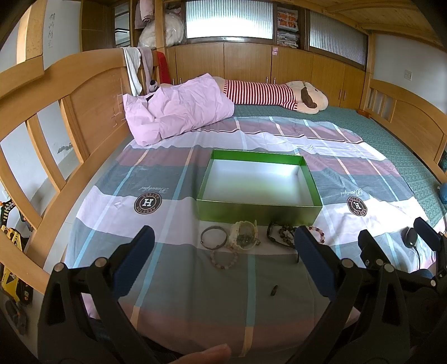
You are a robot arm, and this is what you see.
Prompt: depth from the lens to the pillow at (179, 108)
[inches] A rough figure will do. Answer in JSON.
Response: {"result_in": 29}

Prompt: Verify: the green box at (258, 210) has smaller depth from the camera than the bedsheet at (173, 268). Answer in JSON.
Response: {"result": false}

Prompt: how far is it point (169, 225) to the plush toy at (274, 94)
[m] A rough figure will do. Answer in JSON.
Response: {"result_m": 1.12}

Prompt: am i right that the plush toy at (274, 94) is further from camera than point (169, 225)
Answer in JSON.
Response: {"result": true}

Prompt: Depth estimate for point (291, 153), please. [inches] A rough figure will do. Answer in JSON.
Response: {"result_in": 25}

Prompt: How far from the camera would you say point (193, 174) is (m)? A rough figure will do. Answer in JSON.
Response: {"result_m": 0.53}

